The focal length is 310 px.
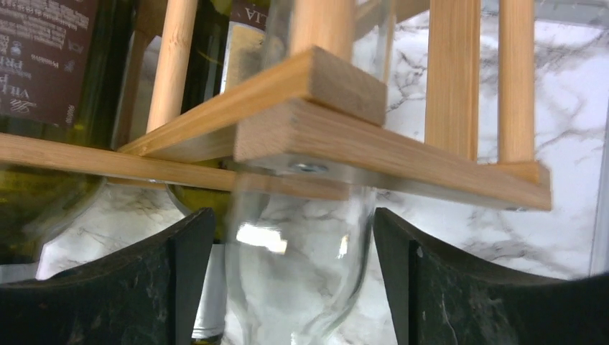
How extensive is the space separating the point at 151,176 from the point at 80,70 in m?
0.064

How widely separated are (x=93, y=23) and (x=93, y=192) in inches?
3.26

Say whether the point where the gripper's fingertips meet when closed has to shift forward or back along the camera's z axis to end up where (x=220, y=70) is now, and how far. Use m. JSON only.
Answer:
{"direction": "forward", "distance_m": 0.047}

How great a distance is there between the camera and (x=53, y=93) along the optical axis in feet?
0.436

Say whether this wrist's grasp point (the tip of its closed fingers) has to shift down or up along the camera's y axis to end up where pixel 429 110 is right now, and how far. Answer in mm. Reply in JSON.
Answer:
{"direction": "up", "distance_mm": 46}

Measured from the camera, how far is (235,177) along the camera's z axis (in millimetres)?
146

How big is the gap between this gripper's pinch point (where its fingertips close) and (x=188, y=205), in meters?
0.084

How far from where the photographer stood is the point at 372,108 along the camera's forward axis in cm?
5.7

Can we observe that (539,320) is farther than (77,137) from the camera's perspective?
No

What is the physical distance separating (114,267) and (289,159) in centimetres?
5.7

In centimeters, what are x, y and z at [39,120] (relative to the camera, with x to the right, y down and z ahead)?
(-11.2, -2.3, 13.0)

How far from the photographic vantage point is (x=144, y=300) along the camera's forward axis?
8.3 centimetres

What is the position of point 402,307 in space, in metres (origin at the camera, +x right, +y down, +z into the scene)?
(0.033, 0.045, 0.105)

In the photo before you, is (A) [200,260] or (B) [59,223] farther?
(B) [59,223]

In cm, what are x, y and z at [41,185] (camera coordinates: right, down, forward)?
(-11.8, 0.5, 13.7)

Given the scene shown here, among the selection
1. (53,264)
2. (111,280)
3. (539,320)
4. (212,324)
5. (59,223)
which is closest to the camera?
(539,320)

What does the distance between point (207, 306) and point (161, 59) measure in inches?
5.78

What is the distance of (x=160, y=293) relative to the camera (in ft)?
0.301

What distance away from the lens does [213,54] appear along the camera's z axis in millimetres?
194

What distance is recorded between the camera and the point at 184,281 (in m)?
0.109

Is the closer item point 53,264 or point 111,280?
point 111,280

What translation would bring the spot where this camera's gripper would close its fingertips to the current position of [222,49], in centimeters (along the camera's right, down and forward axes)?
(-4.8, -9.9, 5.1)

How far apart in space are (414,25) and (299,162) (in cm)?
30.3

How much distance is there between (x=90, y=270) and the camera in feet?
0.250

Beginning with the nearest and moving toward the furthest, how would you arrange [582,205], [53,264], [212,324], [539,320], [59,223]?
[539,320]
[59,223]
[212,324]
[582,205]
[53,264]

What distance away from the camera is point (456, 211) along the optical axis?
272mm
